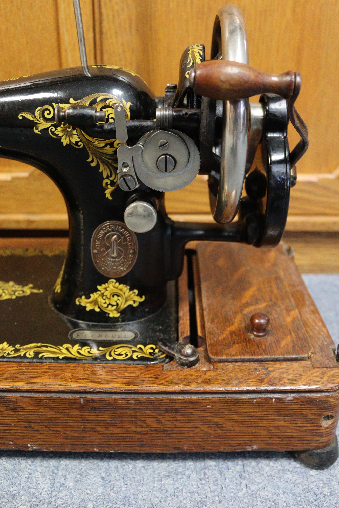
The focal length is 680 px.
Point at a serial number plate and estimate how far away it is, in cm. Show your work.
Position in the image: (102, 335)
Opposite edges: (68, 335), (137, 335)
Size in pixels = 137 - 68 = 69 px
Real size ≈ 5.9 cm
Depth = focal length · real size / size in pixels = 680 · 5.9 / 69 = 58.1 cm
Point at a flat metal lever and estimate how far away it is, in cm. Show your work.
Position in the image: (125, 152)
Opposite edges: (118, 104), (129, 189)
Size in pixels = √((129 - 118)² + (189 - 104)²) = 86 px
Real size ≈ 6.5 cm
Depth = focal length · real size / size in pixels = 680 · 6.5 / 86 = 51.4 cm
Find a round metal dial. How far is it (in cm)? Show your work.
Position in the image: (174, 159)
Opposite edges: (134, 160), (199, 160)
Size in pixels = 199 - 134 = 65 px
Real size ≈ 4.9 cm
Depth = focal length · real size / size in pixels = 680 · 4.9 / 65 = 51.3 cm
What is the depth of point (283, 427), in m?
0.55
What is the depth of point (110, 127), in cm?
51.3
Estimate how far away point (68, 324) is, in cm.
59.7
